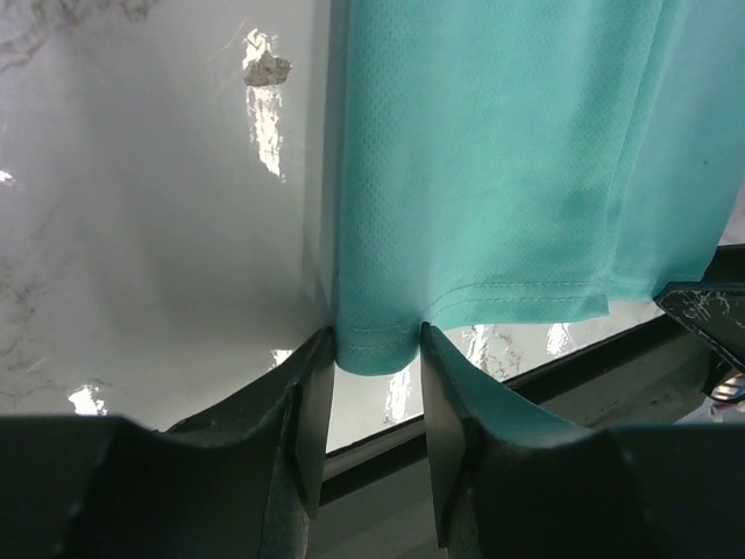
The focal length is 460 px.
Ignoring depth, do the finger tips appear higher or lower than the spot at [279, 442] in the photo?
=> Higher.
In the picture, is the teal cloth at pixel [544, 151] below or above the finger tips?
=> Above.
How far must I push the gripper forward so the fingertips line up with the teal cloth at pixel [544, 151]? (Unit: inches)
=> About 1.9 in.
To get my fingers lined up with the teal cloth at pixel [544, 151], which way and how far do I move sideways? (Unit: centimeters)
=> Right by 5.7 cm.
